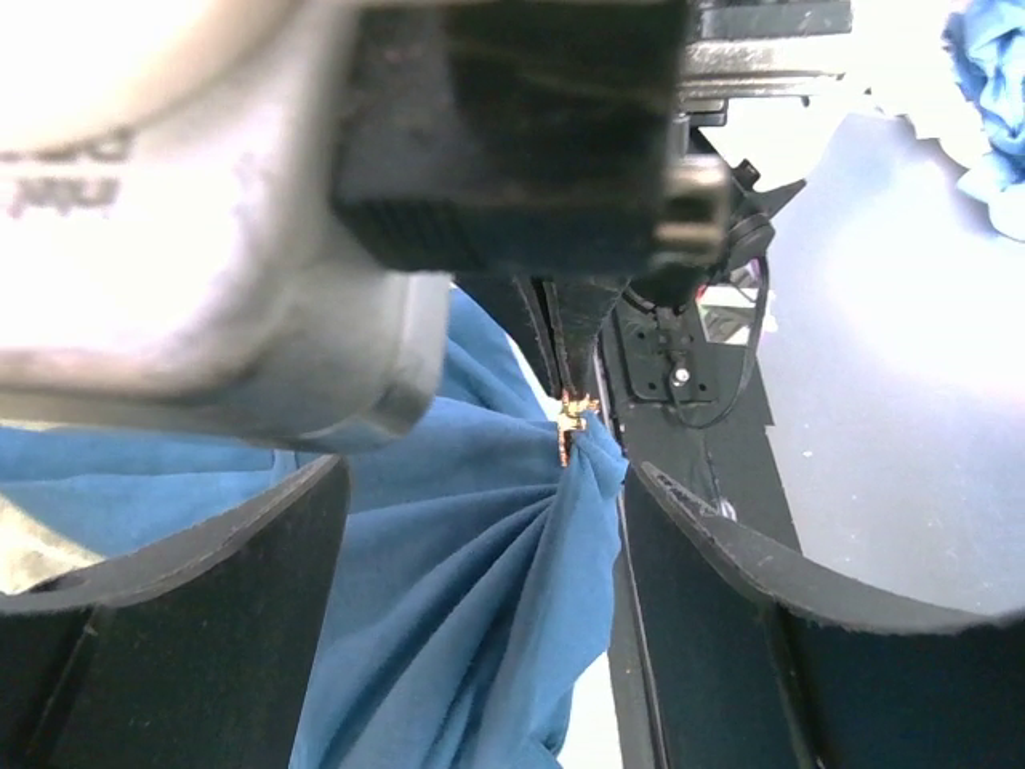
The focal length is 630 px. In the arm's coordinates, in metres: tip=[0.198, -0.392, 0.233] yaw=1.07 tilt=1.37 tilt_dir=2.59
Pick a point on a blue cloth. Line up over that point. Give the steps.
Blue cloth: at (428, 561)
Spot straight below the gripper: (442, 537)
Offset right in the picture ≈ -0.004 m
Offset up in the picture ≈ -0.008 m
Picture right, in the arm's axes = (cos(yaw), sin(yaw)) = (cos(1.07), sin(1.07)) = (0.480, 0.877)
Picture up, in the arm's axes = (-sin(yaw), cos(yaw)) = (-0.877, 0.480)
Move = offset right × picture right + offset up × picture up = -0.004 × (0.480, 0.877) + (-0.008) × (-0.877, 0.480) = (0.005, -0.007) m
Target = tip + move = (0.198, -0.392) + (0.005, -0.007) = (0.203, -0.399) m
Distance to move = √(0.005² + (-0.007)²) = 0.009 m
Lined up to begin with (within 0.02 m)? 0.009 < 0.02, so yes
